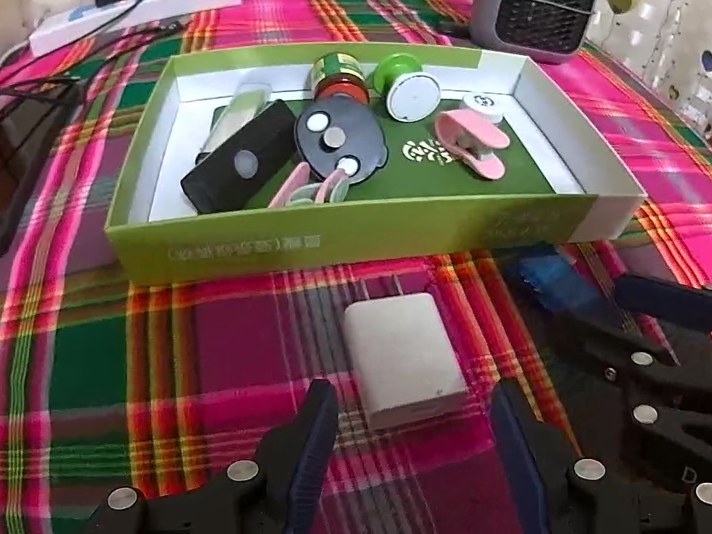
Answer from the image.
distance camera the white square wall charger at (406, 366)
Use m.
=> Approximately 0.130 m.
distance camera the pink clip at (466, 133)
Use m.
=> Approximately 0.209 m.
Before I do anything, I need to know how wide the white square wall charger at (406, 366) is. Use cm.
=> Probably around 3.2 cm.
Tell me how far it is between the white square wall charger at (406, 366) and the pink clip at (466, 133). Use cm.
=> Somewhere around 13.4 cm.
